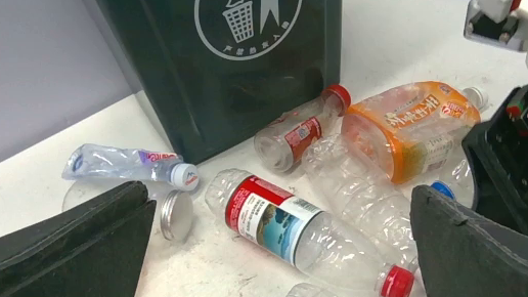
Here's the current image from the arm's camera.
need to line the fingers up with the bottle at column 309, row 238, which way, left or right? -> right
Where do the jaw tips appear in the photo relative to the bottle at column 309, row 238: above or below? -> above
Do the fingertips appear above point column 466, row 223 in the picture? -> yes
